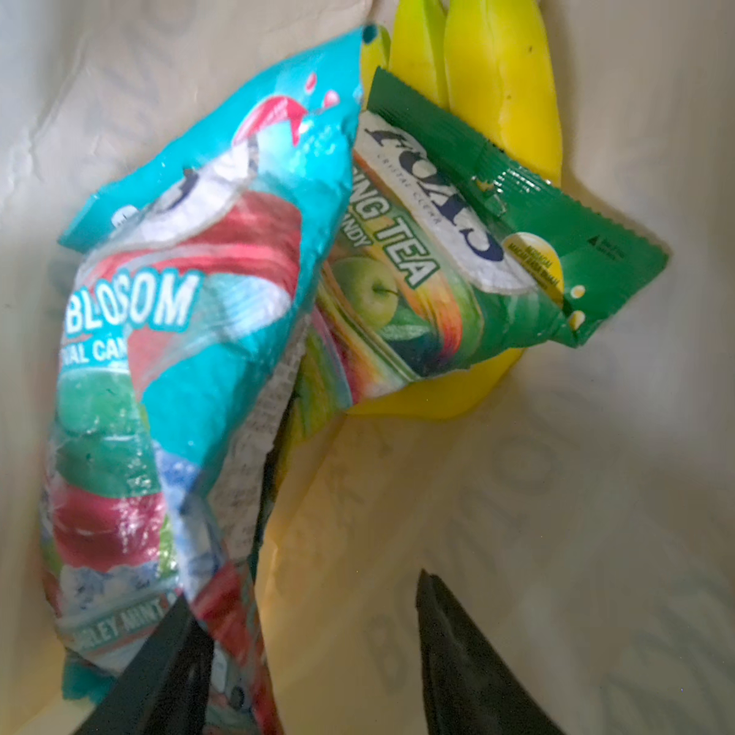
<question>Would the left-right distance between the green candy packet at [471, 255] and the teal-red candy packet at [165, 356] start shrinking if the green candy packet at [471, 255] rolled toward the right of the picture?</question>
<answer>no</answer>
<question>Would a hand coming straight in from the left edge of the frame pass the green candy packet at [471, 255]'s horizontal position before reaching the teal-red candy packet at [165, 356]'s?</question>
<answer>no</answer>
